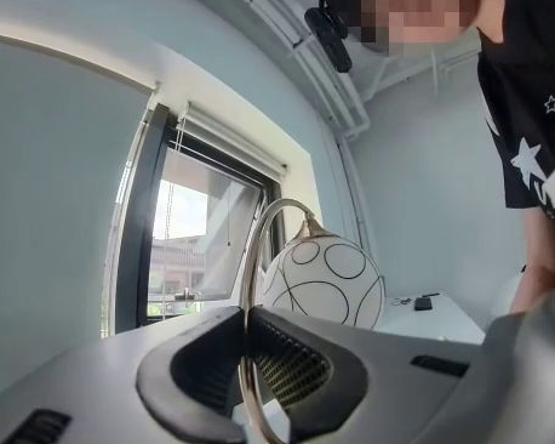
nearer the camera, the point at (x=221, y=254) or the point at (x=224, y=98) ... The point at (x=224, y=98).
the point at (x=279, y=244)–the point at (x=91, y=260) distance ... 0.88 m.
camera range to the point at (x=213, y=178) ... 0.87 m.
